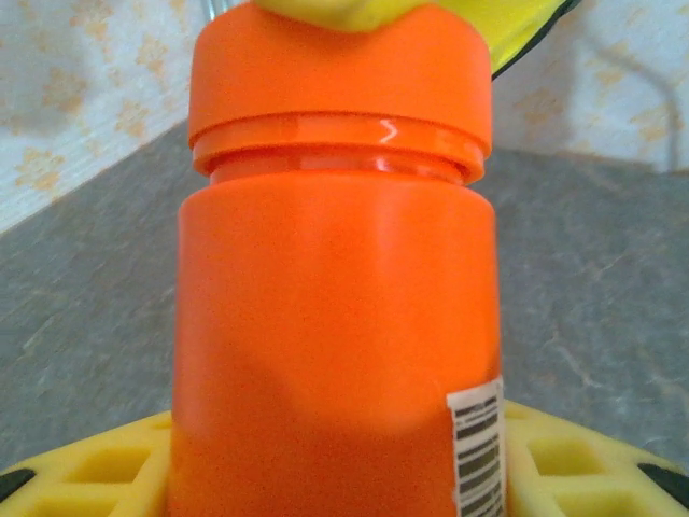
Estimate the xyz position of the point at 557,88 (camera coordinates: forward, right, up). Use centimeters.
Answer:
(54.5, 28.3, 22.1)

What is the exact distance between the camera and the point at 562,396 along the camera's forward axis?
292mm

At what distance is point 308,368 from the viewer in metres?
0.05

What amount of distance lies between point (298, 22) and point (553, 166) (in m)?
0.55

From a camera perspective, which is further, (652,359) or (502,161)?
(502,161)

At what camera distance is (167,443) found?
0.225 feet

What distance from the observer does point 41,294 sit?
0.38 metres

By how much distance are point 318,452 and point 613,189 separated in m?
0.55

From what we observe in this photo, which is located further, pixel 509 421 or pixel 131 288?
pixel 131 288

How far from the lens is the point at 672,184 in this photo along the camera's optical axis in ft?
1.59

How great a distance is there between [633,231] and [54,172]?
0.64 m

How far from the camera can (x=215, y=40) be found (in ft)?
0.20

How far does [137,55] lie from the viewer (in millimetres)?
555

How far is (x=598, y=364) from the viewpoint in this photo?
1.016ft

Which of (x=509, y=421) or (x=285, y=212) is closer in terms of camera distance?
(x=285, y=212)

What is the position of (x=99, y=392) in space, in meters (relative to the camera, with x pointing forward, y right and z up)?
(0.303, -0.173, -0.096)

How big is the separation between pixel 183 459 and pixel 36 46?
1.792ft
